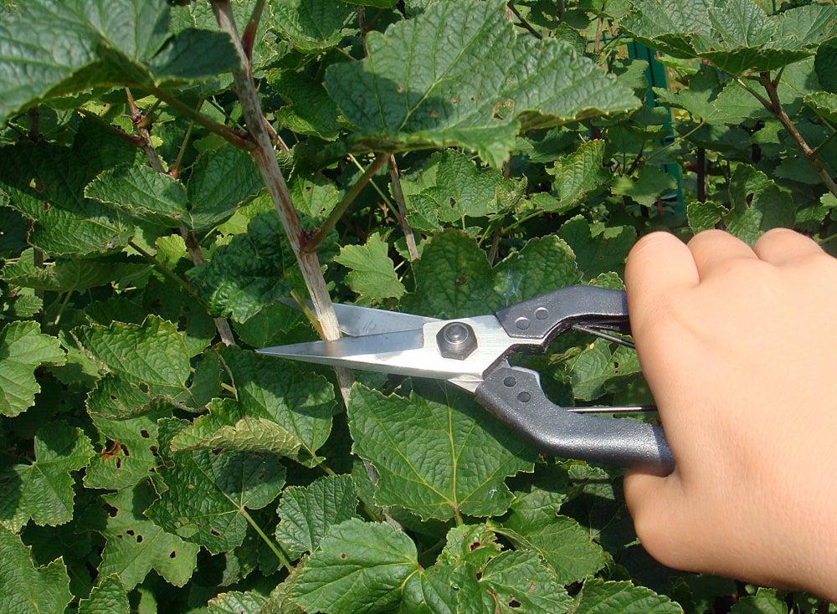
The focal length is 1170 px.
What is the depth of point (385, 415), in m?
0.37
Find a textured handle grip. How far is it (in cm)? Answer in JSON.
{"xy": [572, 427], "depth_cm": 34.3}
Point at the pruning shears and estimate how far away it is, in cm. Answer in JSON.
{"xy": [492, 369], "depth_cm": 36.1}
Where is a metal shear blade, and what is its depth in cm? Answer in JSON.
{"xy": [410, 352], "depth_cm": 35.9}
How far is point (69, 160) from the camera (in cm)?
41.3
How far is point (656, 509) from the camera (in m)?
0.33
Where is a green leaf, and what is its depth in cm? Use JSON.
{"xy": [435, 456], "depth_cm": 37.6}
